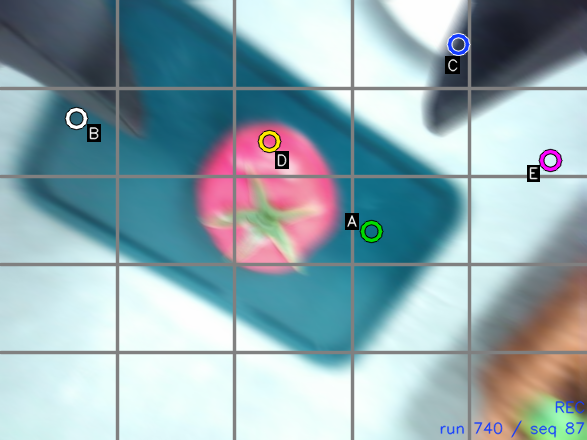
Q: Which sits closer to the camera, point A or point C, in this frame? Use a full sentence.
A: From the camera's viewpoint, the closer of point A and point C is point C.
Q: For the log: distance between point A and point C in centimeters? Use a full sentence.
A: distance from point A to point C is roughly 19.1 centimetres
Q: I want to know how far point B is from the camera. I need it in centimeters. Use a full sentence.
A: The distance from the camera to point B is 26.2 centimetres.
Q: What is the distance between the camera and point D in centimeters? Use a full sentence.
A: The picture puts point D at a depth of 21.4 centimetres.
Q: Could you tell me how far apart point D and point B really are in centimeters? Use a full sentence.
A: The distance of point D from point B is about 13.5 centimetres.
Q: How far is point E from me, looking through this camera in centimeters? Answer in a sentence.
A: The distance between the camera and point E comes out to 28.3 centimetres.
